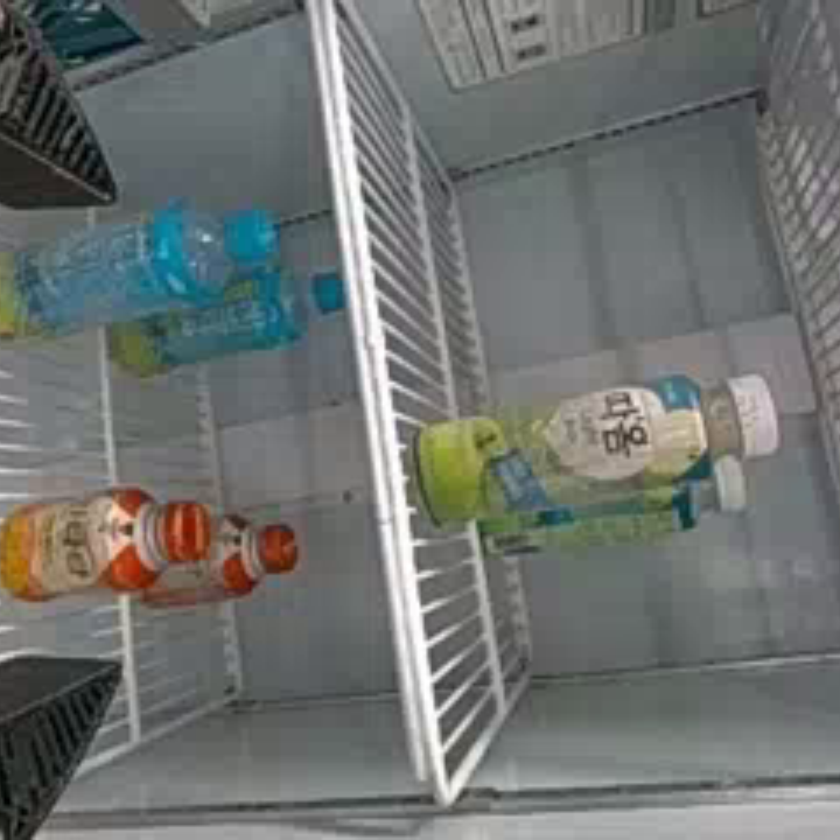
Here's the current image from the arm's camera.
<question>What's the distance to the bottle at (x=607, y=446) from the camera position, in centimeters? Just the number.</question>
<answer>37.2</answer>
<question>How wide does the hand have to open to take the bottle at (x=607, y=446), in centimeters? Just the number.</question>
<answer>5.3</answer>
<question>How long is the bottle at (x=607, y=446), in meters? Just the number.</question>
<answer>0.176</answer>
